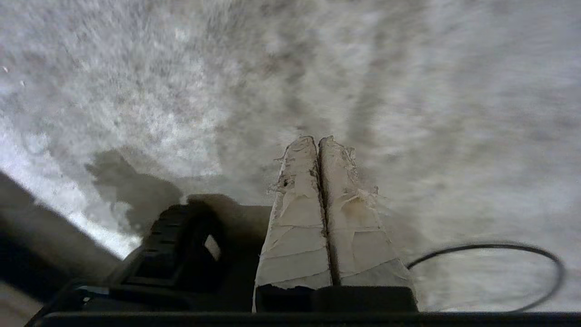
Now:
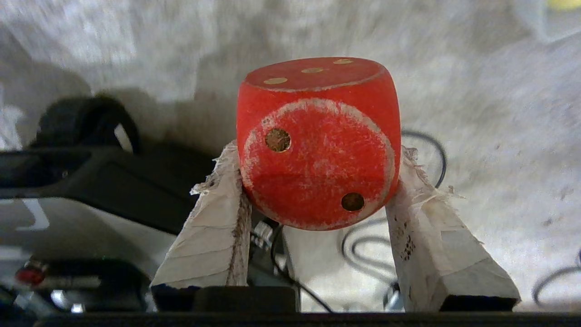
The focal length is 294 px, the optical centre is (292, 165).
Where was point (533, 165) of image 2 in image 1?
out of view
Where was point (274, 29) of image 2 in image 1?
[359, 155]
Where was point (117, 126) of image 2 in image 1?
[208, 236]
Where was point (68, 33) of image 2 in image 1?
[164, 156]
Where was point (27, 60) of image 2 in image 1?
[133, 172]
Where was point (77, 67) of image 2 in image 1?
[171, 178]
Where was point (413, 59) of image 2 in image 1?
[527, 183]
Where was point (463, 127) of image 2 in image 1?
out of view
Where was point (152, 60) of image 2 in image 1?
[236, 176]
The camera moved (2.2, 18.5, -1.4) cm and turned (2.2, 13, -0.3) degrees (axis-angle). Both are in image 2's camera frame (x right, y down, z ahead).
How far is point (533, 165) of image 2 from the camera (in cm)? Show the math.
In image 1: out of view, so can't triangulate
Depth ≈ 51.2 cm
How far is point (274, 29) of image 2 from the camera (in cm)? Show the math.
In image 1: (359, 155)
Lens distortion: small
Without the rotation = (359, 155) rotated by (-2.2, -13, 0.3) degrees = (291, 167)
Shift in y = 167 - 29 = 138 px
Pixels from centre = 167 - 165 = 2 px
Depth = (focal length * move down - pixels from centre * move ahead) / shift = (294 * 18.5 - 2 * (-1.4)) / 138 = (5439 - (-2.8)) / 138 = 5441.8 / 138 = 39.4 cm
